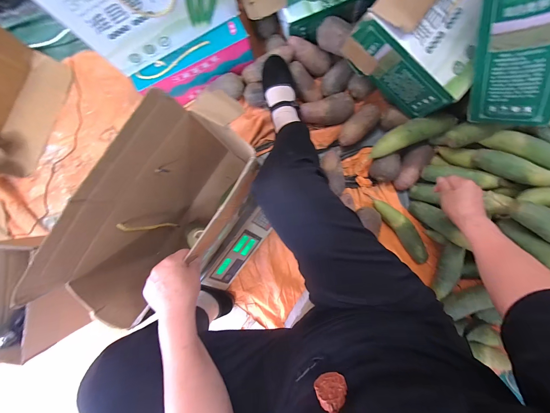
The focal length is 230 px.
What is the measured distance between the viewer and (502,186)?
0.580 metres

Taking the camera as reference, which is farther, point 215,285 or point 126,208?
point 215,285

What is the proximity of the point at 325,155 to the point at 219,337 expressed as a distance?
0.529 metres

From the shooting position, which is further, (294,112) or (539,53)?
(294,112)

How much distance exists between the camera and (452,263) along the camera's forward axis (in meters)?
0.617

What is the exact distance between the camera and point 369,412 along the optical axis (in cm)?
21.1

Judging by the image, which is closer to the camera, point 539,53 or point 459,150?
point 539,53

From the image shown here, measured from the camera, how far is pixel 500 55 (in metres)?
0.427

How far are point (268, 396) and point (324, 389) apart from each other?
0.545ft

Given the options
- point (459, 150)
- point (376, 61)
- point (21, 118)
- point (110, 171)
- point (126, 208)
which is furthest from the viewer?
point (21, 118)

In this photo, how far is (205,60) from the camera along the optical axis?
2.086 ft

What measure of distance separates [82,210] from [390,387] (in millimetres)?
423

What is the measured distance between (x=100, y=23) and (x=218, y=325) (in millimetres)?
818

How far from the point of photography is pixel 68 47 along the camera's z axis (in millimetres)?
831

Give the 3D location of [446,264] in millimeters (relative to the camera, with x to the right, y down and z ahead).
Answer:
(465, 158, 626)

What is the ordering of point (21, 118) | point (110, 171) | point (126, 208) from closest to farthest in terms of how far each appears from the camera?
1. point (110, 171)
2. point (126, 208)
3. point (21, 118)

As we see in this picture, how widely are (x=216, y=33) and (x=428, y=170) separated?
2.233 feet

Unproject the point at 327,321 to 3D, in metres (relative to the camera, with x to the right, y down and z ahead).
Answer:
(0.083, 0.180, 0.362)

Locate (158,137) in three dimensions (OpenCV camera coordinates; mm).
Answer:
(-181, -107, 359)

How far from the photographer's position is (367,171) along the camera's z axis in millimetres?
707

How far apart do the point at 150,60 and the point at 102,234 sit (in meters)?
0.503

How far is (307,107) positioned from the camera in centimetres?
66.9

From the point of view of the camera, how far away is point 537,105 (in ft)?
1.436
